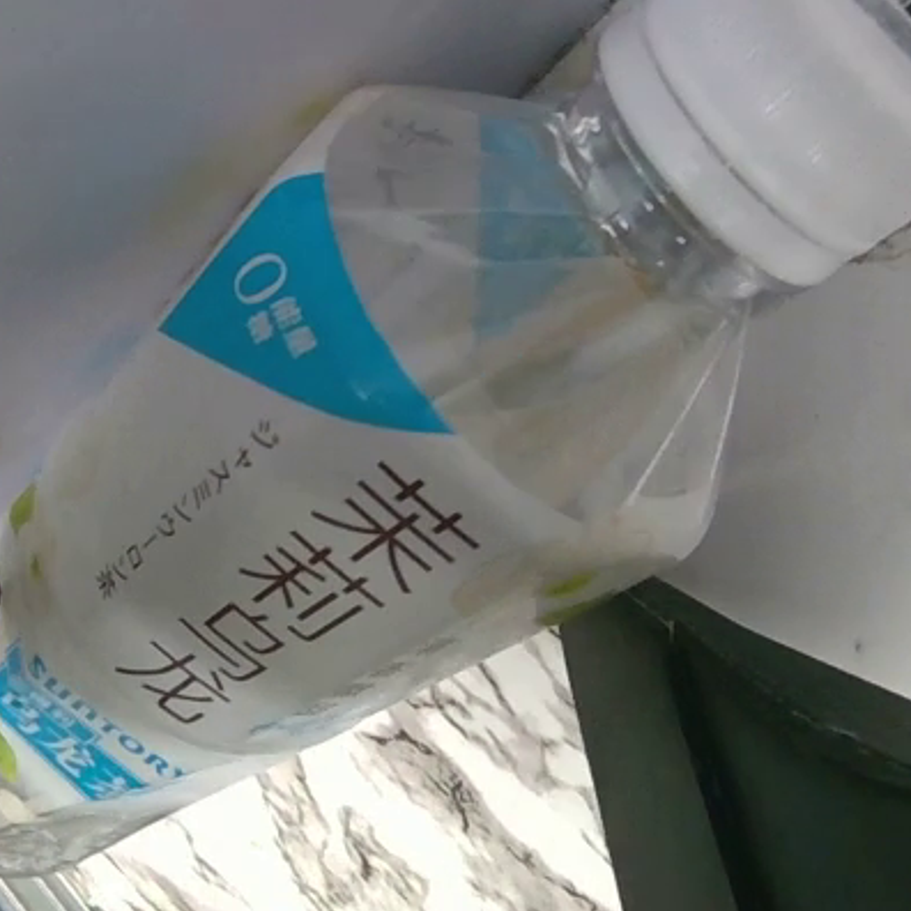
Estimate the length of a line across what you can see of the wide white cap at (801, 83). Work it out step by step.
Physical size ~ 2.7 cm
Opposite edges: (674, 190), (898, 3)
Size in pixels = sqrt((898 - 674)**2 + (190 - 3)**2) = 292 px
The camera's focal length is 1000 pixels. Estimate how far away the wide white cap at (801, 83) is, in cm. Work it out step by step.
Depth = focal length * physical size / size in pixels = 1000 * 2.7 / 292 = 9.2 cm
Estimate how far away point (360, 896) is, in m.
0.226
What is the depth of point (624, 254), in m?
0.107
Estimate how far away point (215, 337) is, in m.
0.115
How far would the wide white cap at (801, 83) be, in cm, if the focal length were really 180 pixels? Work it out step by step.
Depth = focal length * physical size / size in pixels = 180 * 2.7 / 292 = 1.7 cm
